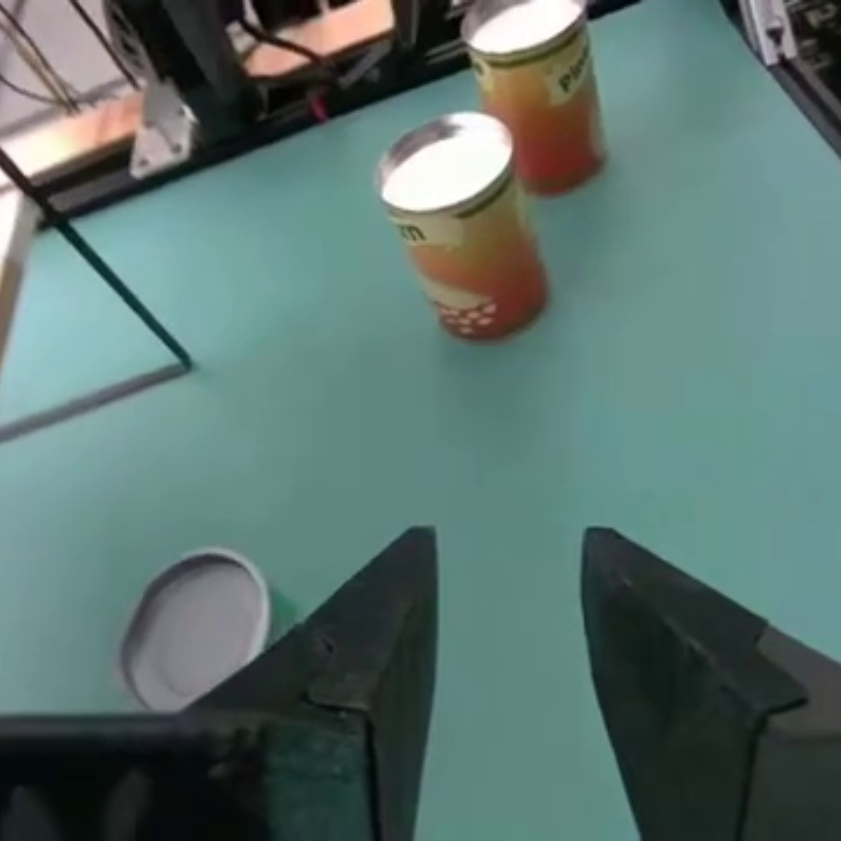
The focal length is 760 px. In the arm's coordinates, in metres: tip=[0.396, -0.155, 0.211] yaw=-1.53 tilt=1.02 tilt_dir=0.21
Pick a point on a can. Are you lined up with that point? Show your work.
Can: at (447, 185)
Going straight down, the gripper lands at: (627, 821)
Error right in the image ≈ -0.037 m
Error up in the image ≈ 0.248 m
Image right, in the arm's axes = (cos(yaw), sin(yaw)) = (cos(-1.53), sin(-1.53)) = (0.041, -0.999)
Image up, in the arm's axes = (-sin(yaw), cos(yaw)) = (0.999, 0.041)
Move = error right × image right + error up × image up = -0.037 × (0.041, -0.999) + 0.248 × (0.999, 0.041) = (0.246, 0.047) m
Target = tip + move = (0.396, -0.155) + (0.246, 0.047) = (0.642, -0.108) m
Distance to move = √(0.246² + 0.047²) = 0.250 m
Lined up (within 0.02 m)? 0.250 ≥ 0.02, so no
